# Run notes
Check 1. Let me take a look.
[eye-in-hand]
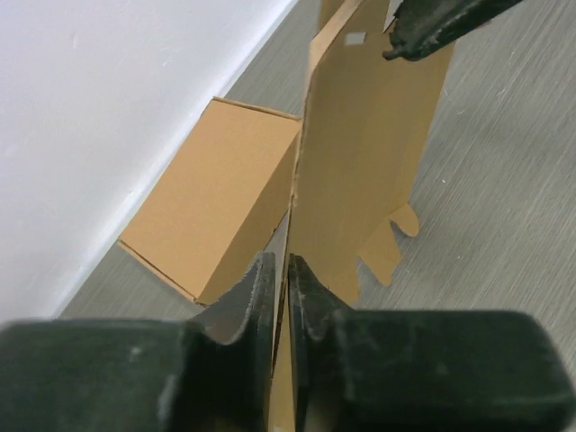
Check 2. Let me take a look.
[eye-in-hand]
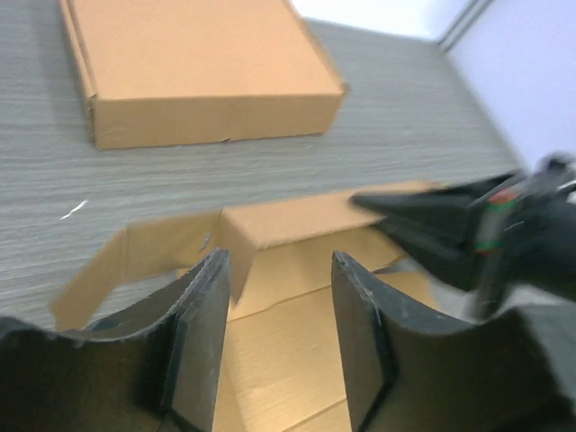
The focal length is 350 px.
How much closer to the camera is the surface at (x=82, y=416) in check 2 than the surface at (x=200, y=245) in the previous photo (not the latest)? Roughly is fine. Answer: 38 centimetres
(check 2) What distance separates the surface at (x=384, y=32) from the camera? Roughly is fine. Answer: approx. 66 centimetres
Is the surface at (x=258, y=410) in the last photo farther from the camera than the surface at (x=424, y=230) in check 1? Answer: no
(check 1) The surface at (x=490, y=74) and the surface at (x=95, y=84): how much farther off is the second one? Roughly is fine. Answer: approx. 8 centimetres
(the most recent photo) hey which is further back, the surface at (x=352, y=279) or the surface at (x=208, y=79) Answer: the surface at (x=208, y=79)
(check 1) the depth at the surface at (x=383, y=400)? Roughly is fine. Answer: approx. 3 centimetres
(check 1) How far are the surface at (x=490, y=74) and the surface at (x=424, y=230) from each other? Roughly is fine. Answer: approx. 22 centimetres
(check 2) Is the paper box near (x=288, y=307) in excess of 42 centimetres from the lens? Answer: no
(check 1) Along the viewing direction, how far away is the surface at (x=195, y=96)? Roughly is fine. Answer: approx. 63 centimetres
